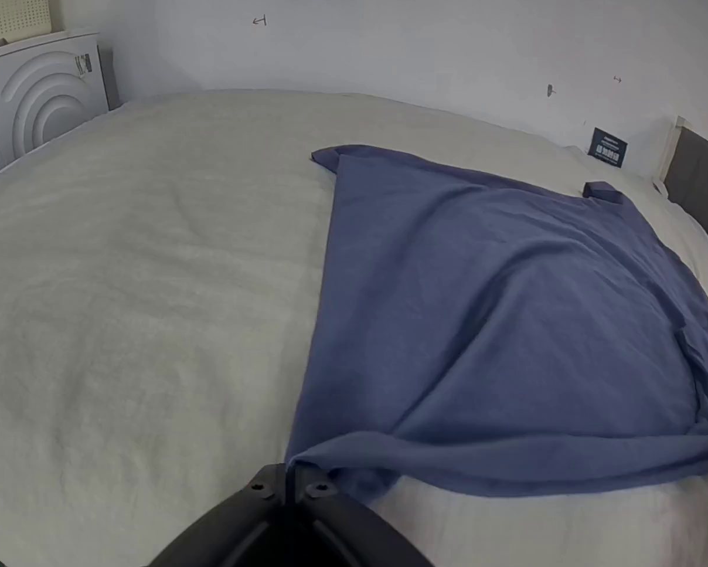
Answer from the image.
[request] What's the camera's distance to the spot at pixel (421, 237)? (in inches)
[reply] 11.6
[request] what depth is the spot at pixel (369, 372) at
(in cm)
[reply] 18.5
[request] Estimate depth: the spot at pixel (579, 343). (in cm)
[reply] 23.1
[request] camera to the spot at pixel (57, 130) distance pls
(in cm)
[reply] 70.8
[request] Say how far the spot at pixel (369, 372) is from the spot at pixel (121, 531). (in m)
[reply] 0.159
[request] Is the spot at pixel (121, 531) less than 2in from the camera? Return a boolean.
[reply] False
